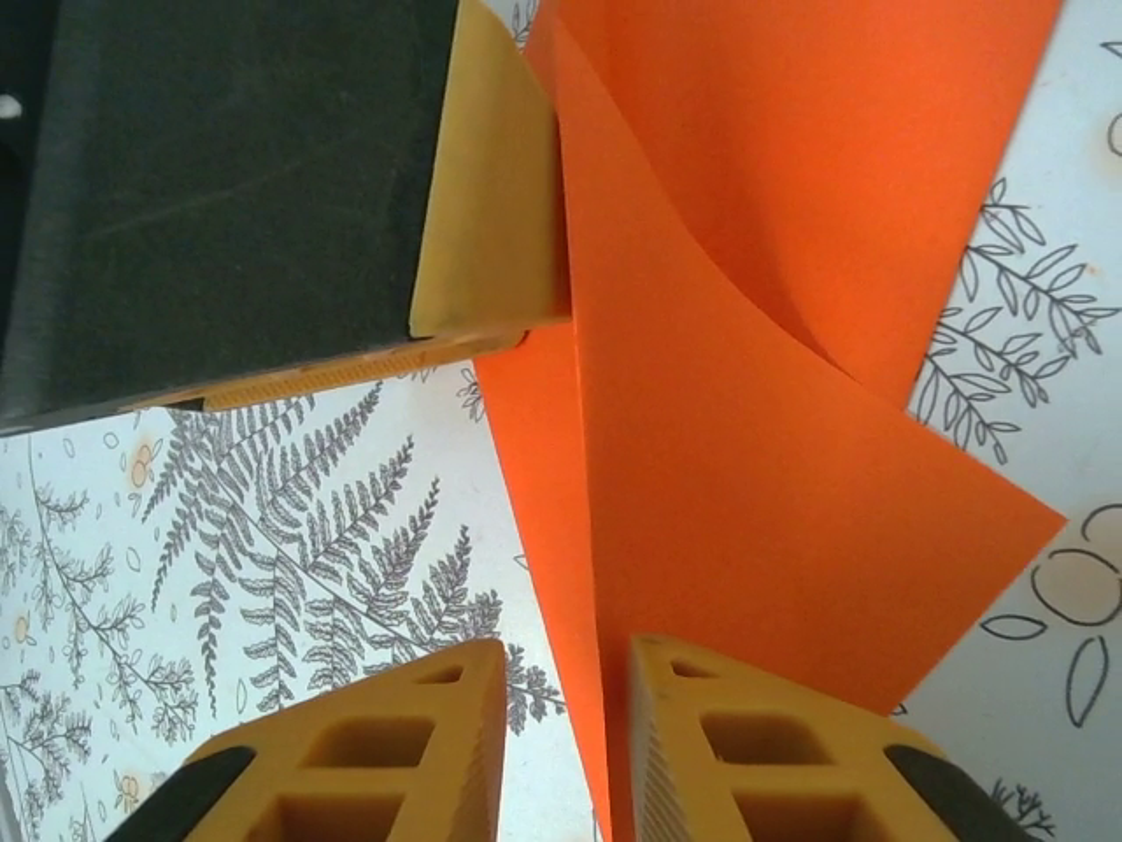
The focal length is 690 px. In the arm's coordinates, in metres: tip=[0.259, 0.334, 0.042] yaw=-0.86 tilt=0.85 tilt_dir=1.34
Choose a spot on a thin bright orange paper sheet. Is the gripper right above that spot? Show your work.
Thin bright orange paper sheet: pixel (781, 525)
Going straight down, the gripper lands at: (605, 662)
Error right in the picture: about 0.023 m
Error up in the picture: about 0.019 m
Picture right, in the arm's axes = (cos(yaw), sin(yaw)) = (cos(-0.86), sin(-0.86)) = (0.652, -0.758)
Picture up, in the arm's axes = (-sin(yaw), cos(yaw)) = (0.758, 0.652)
Move = error right * picture right + error up * picture up = 0.023 * (0.652, -0.758) + 0.019 * (0.758, 0.652) = (0.029, -0.005) m
Target = tip + move = (0.259, 0.334) + (0.029, -0.005) = (0.288, 0.329) m
Distance to move = sqrt(0.029^2 + (-0.005)^2) = 0.029 m
Lined up (within 0.02 m)? 0.029 >= 0.02, so no
